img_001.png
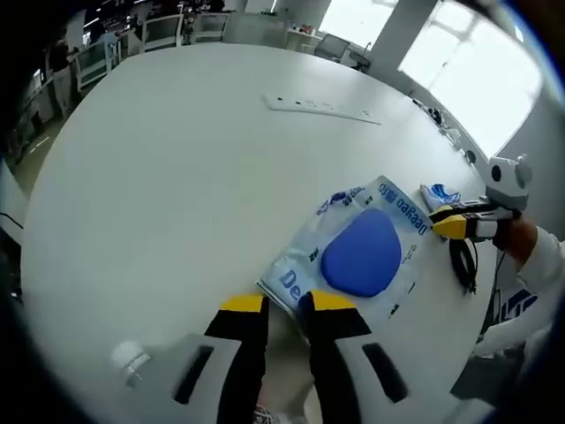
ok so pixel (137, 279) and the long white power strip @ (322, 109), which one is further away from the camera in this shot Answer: the long white power strip @ (322, 109)
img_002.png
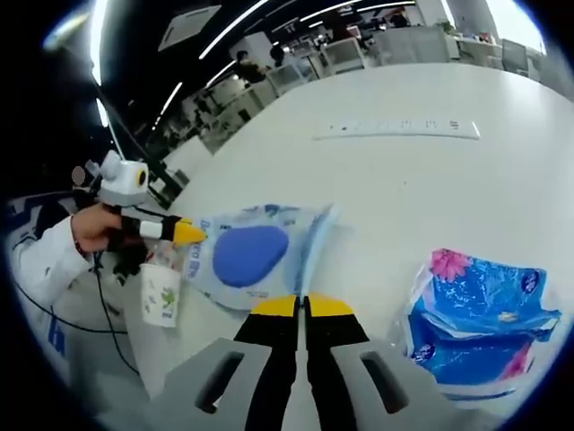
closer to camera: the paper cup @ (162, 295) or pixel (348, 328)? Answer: pixel (348, 328)
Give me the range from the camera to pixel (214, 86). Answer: 402.5 cm
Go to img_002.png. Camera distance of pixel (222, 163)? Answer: 52.0 cm
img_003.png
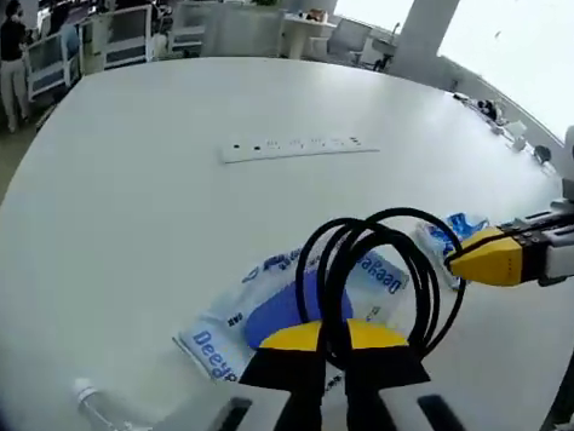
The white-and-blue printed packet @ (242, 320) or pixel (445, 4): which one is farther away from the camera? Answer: pixel (445, 4)
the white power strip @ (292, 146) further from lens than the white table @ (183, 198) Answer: yes
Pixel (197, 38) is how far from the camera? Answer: 212.7 cm
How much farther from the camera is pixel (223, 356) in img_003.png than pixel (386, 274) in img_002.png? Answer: 4.2 cm
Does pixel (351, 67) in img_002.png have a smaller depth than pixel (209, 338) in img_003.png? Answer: no
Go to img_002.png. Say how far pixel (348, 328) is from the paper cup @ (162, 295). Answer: 23.7 cm
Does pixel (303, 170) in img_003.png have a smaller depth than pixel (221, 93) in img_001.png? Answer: no
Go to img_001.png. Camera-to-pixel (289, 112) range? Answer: 27.5 cm
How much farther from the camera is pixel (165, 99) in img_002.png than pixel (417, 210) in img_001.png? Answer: 345.6 cm
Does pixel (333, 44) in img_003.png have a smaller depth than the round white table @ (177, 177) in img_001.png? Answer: no
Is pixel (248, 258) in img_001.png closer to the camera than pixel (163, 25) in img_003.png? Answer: yes
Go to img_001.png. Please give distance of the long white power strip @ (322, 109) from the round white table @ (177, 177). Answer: 28.8 cm
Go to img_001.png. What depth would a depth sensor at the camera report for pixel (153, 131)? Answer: 17.9 cm
